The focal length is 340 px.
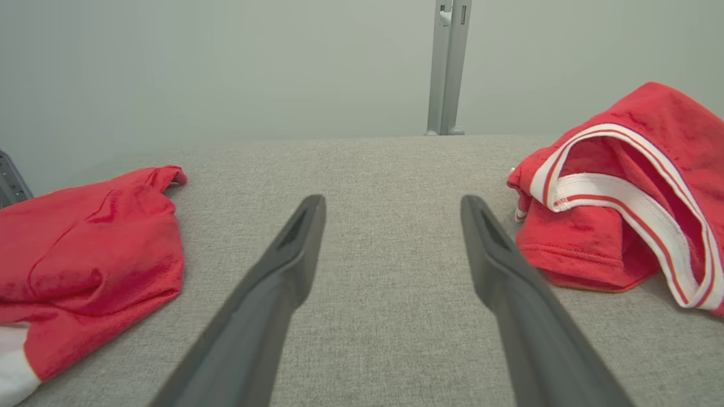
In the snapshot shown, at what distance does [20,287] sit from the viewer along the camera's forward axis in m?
0.202

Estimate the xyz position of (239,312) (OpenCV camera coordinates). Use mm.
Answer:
(-23, 21, 67)

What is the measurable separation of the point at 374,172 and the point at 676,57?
81.2cm

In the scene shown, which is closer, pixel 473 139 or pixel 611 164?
pixel 611 164

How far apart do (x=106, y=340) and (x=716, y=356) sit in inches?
14.35

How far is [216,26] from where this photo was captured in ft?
2.092

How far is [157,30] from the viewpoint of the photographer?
63.9 cm

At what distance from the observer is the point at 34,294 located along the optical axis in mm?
204

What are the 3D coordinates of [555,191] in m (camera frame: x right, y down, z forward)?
(0.135, -0.008, 0.223)

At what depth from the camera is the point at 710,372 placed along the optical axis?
0.575 feet

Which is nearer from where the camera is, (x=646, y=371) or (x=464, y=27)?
(x=646, y=371)

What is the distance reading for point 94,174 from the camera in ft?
1.367

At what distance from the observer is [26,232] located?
0.765ft

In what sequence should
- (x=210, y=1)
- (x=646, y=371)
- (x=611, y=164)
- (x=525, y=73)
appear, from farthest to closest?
1. (x=525, y=73)
2. (x=210, y=1)
3. (x=611, y=164)
4. (x=646, y=371)

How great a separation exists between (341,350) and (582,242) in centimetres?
17.1

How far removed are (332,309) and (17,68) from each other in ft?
2.898

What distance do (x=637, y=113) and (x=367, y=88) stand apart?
0.558 meters

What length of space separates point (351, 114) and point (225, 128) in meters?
0.281

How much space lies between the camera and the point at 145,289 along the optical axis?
0.227 meters

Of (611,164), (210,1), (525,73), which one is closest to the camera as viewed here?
(611,164)

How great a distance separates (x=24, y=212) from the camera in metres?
0.252

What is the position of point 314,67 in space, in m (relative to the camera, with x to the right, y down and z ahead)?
(-0.095, -0.282, 0.685)

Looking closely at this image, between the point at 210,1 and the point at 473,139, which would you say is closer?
the point at 473,139
